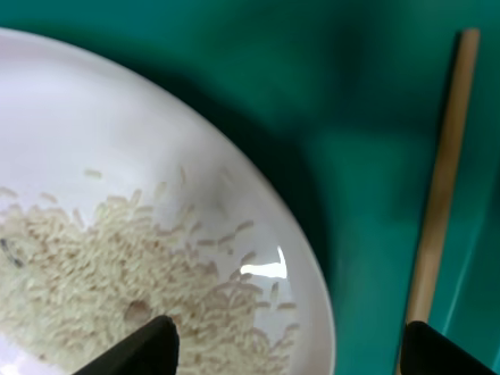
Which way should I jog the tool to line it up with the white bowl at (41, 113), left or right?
left
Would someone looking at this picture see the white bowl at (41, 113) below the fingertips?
no
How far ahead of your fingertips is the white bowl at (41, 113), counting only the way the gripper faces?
4.2 cm
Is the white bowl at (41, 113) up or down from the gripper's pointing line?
up
